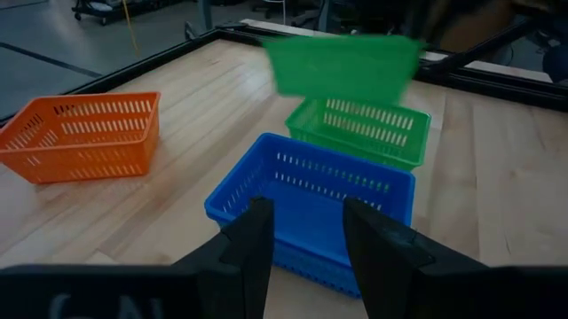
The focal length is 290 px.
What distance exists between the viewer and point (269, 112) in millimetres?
469

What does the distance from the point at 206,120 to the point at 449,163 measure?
0.357 m

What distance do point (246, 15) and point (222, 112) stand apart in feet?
12.779

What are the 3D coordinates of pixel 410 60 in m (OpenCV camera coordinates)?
(0.116, -0.096, 0.267)

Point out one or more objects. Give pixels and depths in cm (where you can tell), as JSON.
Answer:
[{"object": "held green basket", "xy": [342, 66]}, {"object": "blue basket", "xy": [310, 191], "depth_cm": 32.3}]

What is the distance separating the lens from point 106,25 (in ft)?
10.695

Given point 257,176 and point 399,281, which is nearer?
point 399,281

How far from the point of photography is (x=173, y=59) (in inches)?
23.92

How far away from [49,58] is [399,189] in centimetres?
316.9

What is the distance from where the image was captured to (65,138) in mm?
386

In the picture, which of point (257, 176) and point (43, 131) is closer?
point (257, 176)

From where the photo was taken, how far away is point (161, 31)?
324.4 centimetres

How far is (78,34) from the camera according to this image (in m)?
2.950

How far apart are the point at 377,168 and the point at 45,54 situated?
128.84 inches

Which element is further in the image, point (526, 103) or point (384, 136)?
point (526, 103)

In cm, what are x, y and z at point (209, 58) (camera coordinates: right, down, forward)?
(-17.0, -23.1, 62.7)

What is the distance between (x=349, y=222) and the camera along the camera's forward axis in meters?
0.097

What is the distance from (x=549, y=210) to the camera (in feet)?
1.111
